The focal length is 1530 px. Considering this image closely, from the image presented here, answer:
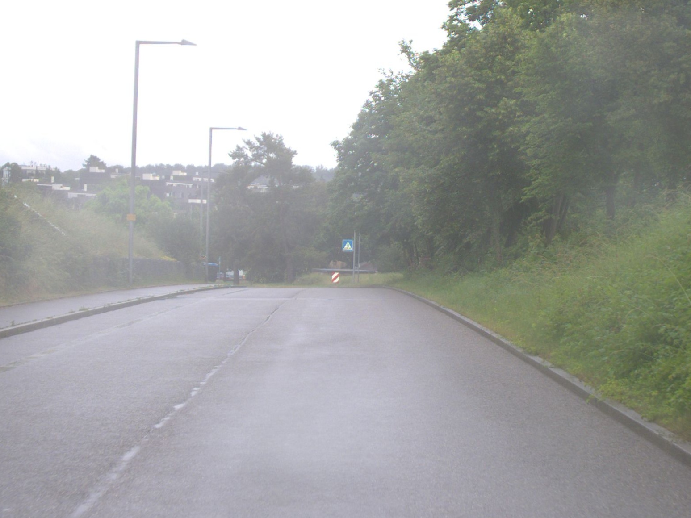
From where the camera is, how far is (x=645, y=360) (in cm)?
1440

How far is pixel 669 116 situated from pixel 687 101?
2.61ft

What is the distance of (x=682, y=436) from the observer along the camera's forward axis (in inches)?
439

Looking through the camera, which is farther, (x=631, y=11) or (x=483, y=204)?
(x=483, y=204)

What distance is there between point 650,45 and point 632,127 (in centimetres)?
541

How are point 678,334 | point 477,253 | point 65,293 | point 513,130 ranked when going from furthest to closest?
point 477,253 > point 513,130 > point 65,293 > point 678,334

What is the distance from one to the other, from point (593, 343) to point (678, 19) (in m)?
15.5

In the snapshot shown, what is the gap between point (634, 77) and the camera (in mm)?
33194

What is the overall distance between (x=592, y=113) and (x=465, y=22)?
1043 inches

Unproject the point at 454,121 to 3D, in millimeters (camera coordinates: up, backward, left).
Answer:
(4428, -49578, -3530)

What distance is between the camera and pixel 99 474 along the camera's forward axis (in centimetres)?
963

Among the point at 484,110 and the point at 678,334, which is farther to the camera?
the point at 484,110

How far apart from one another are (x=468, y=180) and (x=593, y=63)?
12940mm

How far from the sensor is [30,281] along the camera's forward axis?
34.2 metres

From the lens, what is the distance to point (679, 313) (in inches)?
563

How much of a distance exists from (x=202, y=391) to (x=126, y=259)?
34.0m

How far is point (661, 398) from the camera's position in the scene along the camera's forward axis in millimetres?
13067

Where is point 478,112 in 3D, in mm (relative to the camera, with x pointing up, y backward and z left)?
(4489, -47103, -4095)

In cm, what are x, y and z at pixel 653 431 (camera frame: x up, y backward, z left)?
(-131, -1166, -235)

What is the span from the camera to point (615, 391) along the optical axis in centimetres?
1368

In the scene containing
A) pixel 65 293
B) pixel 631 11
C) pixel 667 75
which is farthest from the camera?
pixel 65 293

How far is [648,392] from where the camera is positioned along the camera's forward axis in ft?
44.0
